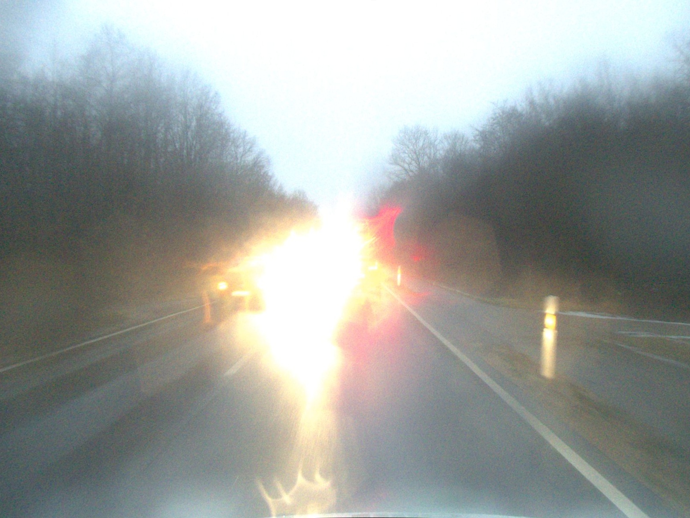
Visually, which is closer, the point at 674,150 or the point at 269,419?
the point at 269,419

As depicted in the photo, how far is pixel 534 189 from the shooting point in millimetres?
37949

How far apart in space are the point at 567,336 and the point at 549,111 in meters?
23.4

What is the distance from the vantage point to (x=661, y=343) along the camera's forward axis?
14845 mm

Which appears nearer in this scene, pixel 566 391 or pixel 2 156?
pixel 566 391

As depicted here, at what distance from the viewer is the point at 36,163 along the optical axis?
2526cm

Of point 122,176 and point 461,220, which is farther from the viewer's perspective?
point 461,220

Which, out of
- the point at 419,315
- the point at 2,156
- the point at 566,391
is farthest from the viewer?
the point at 2,156

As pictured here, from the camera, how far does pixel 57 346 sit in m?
13.1

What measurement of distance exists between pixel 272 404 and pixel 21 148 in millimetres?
17521

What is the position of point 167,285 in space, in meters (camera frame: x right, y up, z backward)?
(-10.00, -1.45, -39.76)

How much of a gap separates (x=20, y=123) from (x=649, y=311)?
22.4 meters

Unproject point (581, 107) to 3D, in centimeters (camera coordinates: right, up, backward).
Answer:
(912, 554, -2648)

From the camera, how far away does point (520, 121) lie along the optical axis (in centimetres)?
3061

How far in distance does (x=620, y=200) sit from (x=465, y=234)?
28586 millimetres

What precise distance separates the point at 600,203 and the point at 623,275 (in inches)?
151

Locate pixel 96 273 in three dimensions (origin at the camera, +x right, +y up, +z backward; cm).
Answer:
(-1251, -72, -3557)

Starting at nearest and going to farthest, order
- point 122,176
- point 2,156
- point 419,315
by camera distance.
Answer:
1. point 419,315
2. point 2,156
3. point 122,176

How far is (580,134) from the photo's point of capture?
2748 centimetres

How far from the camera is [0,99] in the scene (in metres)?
22.5

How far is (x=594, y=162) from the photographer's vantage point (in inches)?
1115

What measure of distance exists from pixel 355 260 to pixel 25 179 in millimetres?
11699

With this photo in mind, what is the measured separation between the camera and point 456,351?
11.8m
